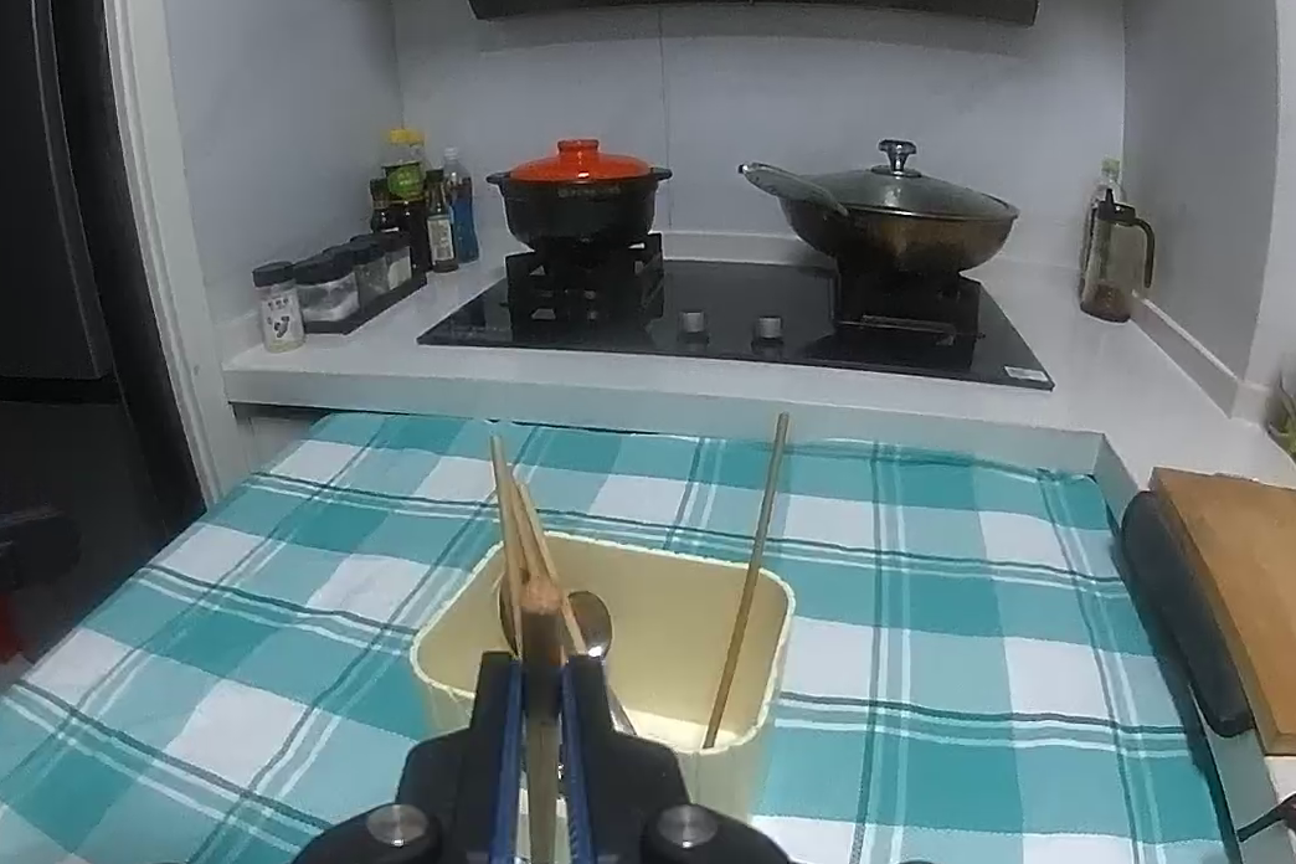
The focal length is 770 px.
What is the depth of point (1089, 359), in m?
0.75
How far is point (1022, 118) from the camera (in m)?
0.92
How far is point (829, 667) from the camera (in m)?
0.47
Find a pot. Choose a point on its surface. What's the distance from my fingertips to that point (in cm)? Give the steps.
Where the fingertips would meet: at (542, 682), depth ≈ 12.9 cm
Pot: at (580, 198), depth ≈ 91.3 cm
Forward = object depth - fingertip depth = 91.3 - 12.9 = 78.4 cm
Right of the fingertips ≈ 5.5 cm
Down from the fingertips ≈ -37.9 cm
Straight-line distance = √(forward² + right² + down²) = √(78.4² + 5.5² + (-37.9)²) = 87.3 cm
